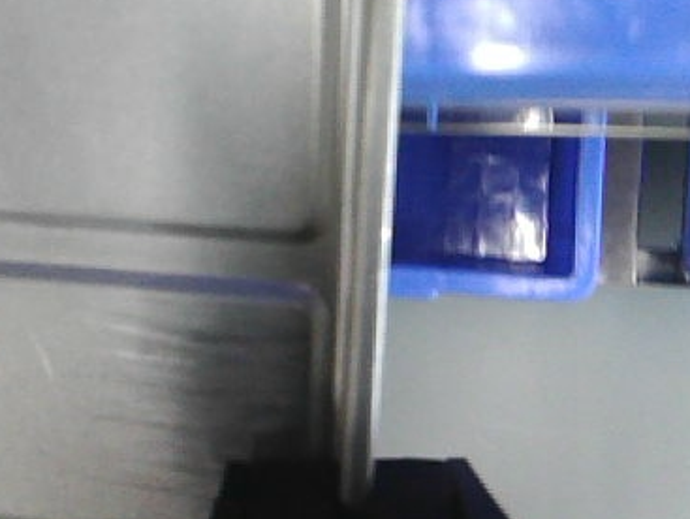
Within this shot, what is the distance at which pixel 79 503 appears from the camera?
0.445ft

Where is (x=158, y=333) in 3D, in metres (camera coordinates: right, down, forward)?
(-0.026, 0.010, 0.130)

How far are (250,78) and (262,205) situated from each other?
0.66 inches

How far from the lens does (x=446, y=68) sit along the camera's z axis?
14.0 centimetres

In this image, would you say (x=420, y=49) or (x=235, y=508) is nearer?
(x=235, y=508)

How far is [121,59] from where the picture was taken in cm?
12.4

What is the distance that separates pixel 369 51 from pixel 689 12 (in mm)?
53

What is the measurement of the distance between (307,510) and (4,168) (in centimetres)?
6.6

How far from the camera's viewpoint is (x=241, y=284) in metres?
0.13

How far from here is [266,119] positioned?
0.12 metres

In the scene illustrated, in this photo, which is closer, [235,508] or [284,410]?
[235,508]

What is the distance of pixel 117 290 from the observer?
13.0 cm

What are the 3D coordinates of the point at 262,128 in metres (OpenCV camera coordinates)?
(-0.011, -0.017, 0.123)

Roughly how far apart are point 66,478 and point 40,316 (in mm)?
24

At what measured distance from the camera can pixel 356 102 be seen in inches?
4.60

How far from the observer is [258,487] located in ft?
0.34

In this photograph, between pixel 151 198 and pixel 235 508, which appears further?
pixel 151 198

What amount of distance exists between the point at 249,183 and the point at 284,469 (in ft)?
0.13

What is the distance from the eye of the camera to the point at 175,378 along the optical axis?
0.13m

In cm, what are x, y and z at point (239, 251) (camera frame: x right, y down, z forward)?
(-1.4, -0.1, 12.7)

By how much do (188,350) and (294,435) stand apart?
19mm
